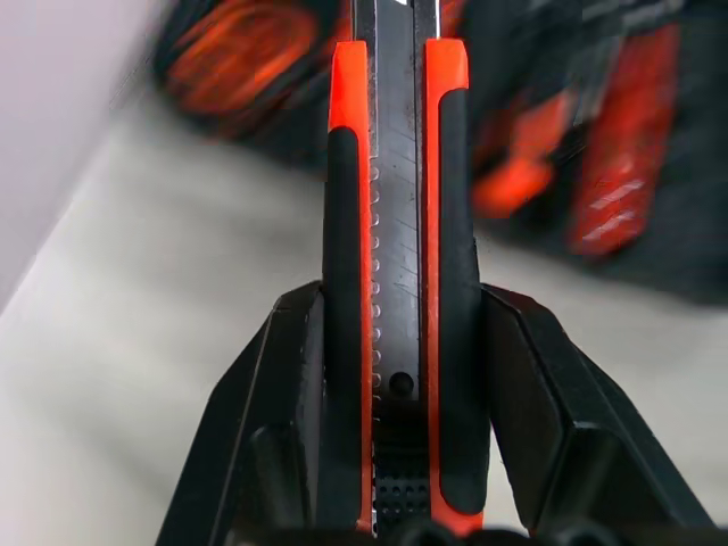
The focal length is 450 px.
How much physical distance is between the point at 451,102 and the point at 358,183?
0.089ft

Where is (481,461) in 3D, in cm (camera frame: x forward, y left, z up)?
(8.8, -2.3, -3.7)

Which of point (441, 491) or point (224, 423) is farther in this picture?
point (441, 491)

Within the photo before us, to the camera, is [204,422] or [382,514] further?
[382,514]

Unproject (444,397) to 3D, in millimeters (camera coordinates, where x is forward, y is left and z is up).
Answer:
(86, -16, -24)

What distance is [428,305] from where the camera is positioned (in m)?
0.09

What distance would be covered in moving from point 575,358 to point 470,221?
0.04m

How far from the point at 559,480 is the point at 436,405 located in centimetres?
2.7

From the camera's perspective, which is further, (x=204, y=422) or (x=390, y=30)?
(x=390, y=30)

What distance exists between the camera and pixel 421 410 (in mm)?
87

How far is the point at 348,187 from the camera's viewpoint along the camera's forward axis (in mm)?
94

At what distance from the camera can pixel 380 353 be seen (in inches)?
3.48

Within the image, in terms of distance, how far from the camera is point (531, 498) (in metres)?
0.07

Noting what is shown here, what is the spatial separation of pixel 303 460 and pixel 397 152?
62 mm

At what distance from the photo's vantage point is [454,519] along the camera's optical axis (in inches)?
3.41

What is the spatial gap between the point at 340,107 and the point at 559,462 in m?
0.08

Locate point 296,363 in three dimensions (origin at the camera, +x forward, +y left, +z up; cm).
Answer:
(6.7, 1.0, -1.3)

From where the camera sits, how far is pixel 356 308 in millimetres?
89

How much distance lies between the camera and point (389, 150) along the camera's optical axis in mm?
94

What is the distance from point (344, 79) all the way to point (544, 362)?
7.2cm

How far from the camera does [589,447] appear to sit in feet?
0.20
